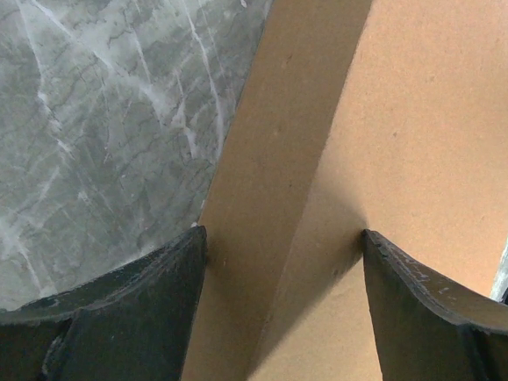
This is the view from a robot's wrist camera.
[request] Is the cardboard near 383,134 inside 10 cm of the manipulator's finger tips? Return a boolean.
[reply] True
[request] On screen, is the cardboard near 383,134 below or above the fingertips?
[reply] Above
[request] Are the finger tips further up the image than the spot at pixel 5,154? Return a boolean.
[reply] False
